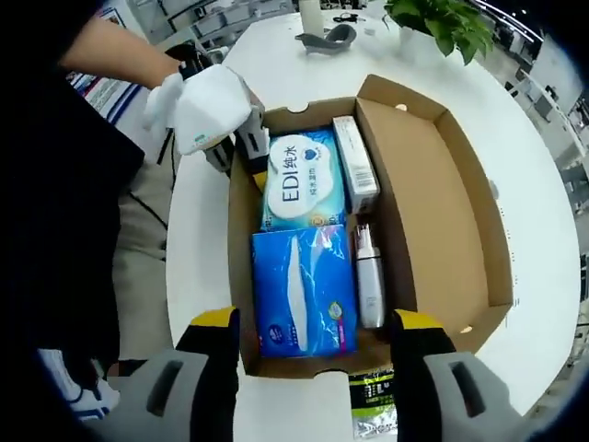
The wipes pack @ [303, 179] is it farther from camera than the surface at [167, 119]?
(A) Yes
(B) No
A

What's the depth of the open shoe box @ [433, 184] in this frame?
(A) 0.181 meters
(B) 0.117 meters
A

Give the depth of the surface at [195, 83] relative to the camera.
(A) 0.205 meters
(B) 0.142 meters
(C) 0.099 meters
C

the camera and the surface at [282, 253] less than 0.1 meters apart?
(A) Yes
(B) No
B

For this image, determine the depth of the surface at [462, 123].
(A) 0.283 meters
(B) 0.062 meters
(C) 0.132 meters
A

